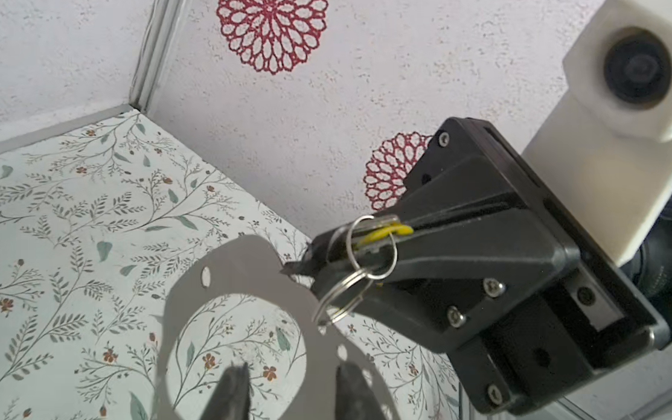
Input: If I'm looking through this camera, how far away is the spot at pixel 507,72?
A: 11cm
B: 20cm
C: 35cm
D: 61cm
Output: D
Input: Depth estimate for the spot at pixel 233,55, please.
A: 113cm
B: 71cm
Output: B
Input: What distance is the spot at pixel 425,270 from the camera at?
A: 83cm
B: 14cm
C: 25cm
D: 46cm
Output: B
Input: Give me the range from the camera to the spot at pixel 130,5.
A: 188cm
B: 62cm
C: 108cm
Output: B
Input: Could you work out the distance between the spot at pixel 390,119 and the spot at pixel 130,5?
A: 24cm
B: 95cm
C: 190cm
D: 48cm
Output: D
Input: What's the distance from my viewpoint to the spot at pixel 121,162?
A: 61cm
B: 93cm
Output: A
